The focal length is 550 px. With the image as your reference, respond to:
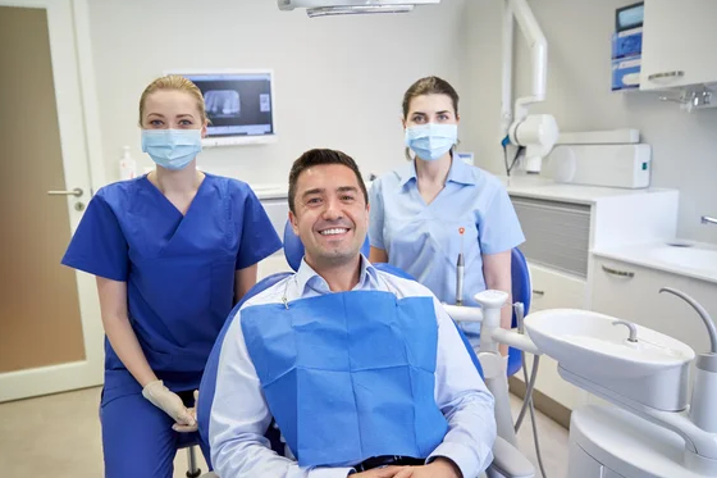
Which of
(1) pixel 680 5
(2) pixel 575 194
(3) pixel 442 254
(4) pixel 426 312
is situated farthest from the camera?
(2) pixel 575 194

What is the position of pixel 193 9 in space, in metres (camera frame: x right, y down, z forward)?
(-0.88, -1.23, 2.92)

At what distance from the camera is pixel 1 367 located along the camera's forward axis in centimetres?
287

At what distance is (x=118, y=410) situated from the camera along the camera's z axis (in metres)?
1.37

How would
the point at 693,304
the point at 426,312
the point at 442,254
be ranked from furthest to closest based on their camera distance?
the point at 442,254, the point at 426,312, the point at 693,304

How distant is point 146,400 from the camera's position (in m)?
1.40

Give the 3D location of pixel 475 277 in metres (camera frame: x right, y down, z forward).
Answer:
(0.35, 0.11, 1.64)

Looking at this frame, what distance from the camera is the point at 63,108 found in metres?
2.75

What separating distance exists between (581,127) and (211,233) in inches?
80.1

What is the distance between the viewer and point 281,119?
317 cm

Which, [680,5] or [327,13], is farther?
[680,5]

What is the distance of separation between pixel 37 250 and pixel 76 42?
1073mm

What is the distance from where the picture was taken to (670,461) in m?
1.11

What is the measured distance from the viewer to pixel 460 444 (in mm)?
1100

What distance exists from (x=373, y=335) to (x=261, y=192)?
1.71 m

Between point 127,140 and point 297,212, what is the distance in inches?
80.1

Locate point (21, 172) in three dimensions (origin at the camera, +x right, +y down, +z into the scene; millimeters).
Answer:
(-1695, -335, 2738)

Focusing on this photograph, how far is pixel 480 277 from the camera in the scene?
5.41 feet

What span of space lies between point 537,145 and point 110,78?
2.19 meters

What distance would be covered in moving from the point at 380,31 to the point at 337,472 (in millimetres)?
2860

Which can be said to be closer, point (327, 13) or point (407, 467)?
point (407, 467)

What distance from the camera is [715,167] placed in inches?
85.6

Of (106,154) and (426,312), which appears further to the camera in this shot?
(106,154)
